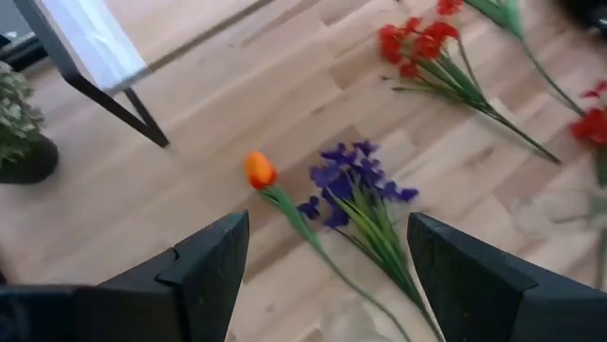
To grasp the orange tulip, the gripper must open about 0.031 m.
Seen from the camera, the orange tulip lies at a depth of 0.364 m.
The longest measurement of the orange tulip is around 0.044 m.
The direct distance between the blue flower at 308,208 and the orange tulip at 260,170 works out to 0.077 m.
